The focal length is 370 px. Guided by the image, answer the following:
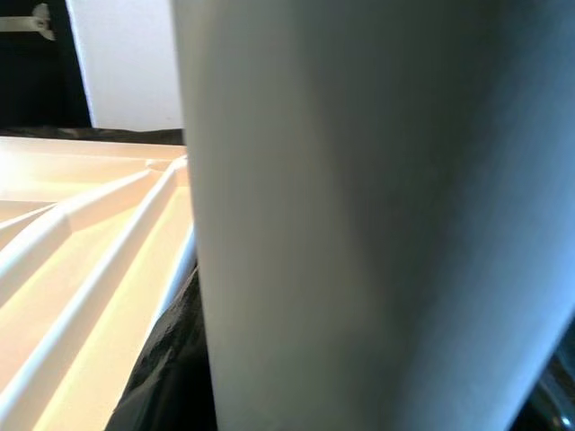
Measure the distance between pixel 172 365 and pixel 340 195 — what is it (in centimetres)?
4.0

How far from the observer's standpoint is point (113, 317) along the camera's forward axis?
0.220 meters

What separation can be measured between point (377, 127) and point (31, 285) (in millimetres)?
273

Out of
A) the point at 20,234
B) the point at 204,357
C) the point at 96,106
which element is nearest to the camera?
the point at 204,357

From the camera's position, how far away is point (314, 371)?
65 mm

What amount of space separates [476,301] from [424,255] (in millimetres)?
11

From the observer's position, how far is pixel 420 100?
0.154 feet

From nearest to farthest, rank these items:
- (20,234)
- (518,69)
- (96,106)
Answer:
(518,69) < (20,234) < (96,106)

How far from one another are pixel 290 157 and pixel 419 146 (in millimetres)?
18

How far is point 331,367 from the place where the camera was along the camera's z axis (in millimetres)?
64

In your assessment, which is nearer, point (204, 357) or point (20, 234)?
point (204, 357)

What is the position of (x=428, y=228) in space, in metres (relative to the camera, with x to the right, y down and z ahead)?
(0.020, 0.002, 0.052)

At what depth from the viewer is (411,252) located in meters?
0.054

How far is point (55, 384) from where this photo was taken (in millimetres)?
176

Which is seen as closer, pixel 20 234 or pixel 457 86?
pixel 457 86

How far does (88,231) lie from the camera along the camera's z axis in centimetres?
30.3

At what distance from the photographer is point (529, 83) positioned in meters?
0.043

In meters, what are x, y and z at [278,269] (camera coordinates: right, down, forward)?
(-0.001, 0.009, 0.060)

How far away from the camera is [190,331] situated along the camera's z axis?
0.209 ft

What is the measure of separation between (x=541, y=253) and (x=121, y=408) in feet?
0.218

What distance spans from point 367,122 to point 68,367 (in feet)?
0.670

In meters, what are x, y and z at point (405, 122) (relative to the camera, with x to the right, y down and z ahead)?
(0.016, -0.012, 0.048)
